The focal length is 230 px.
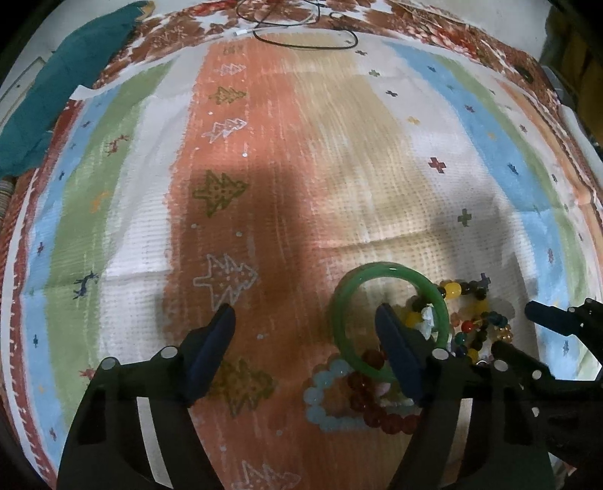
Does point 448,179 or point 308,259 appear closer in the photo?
point 308,259

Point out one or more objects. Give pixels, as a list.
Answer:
- green bangle [392, 270]

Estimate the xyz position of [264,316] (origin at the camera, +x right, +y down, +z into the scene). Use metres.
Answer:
(-0.024, 0.040, 0.132)

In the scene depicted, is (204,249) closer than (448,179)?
Yes

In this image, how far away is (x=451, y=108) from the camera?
0.716 ft

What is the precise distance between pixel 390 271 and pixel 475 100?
0.355 m

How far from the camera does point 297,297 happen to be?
0.137 metres

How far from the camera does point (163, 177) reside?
0.525 ft

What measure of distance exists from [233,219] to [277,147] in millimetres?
72

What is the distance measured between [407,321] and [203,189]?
0.557 feet

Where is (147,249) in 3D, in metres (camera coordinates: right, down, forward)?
(-0.113, 0.000, 0.139)

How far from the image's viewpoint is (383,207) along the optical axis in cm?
16.1

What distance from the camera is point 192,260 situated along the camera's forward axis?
139 mm

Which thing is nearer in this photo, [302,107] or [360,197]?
[360,197]

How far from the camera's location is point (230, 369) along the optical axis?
0.387ft

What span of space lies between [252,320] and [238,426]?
69 mm

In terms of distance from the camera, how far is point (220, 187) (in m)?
0.159

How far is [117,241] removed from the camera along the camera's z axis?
0.459ft
